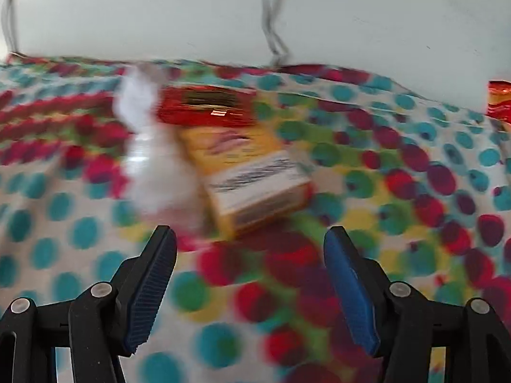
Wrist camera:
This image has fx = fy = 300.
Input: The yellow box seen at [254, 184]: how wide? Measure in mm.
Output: My estimate is 53 mm.
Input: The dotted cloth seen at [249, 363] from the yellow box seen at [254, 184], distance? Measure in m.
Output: Looks like 0.096 m.
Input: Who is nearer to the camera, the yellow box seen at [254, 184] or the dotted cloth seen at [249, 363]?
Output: The dotted cloth sits closer.
